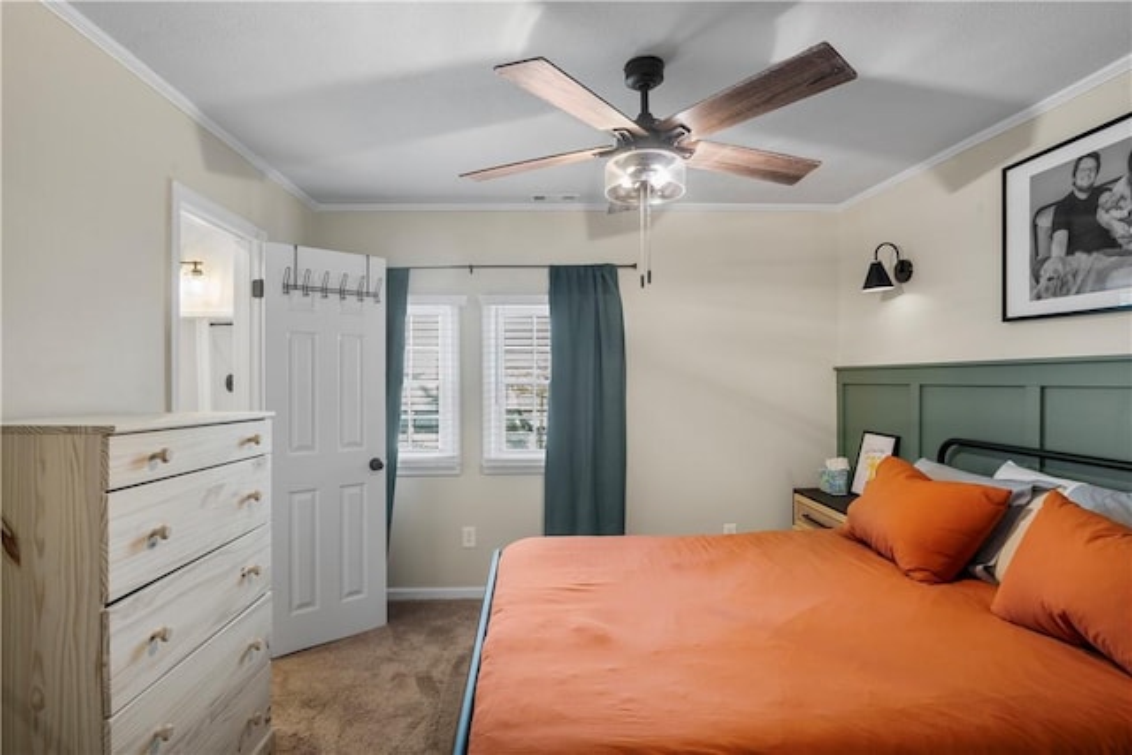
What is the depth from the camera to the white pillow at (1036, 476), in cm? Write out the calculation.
Edges: (998, 468), (1080, 484)
Real span across the line of sight ~ 34.1 cm
Span in the image = sqrt((1080 - 998)**2 + (484 - 468)**2) = 84 px
Focal length ~ 540 px
Depth = focal length * real span / span in the image = 540 * 34.1 / 84 = 219.2 cm
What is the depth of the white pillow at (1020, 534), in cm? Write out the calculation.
Edges: (1041, 493), (995, 577)
Real span across the line of sight ~ 34.6 cm
Span in the image = sqrt((1041 - 995)**2 + (577 - 493)**2) = 96 px
Depth = focal length * real span / span in the image = 540 * 34.6 / 96 = 194.6 cm
